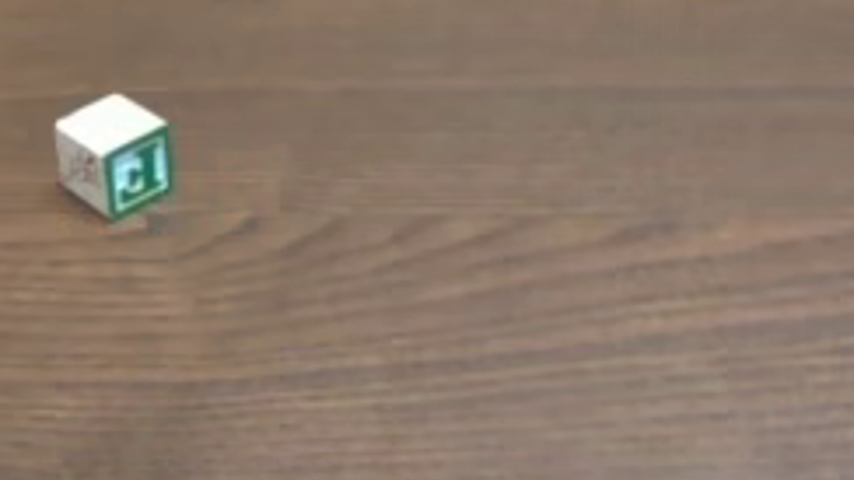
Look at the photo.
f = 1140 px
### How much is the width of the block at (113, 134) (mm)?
A grasp on the block at (113, 134) requires a jaw opening of about 41 mm.

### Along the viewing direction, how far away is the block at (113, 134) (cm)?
The camera sees the block at (113, 134) at a depth of 39.6 cm.

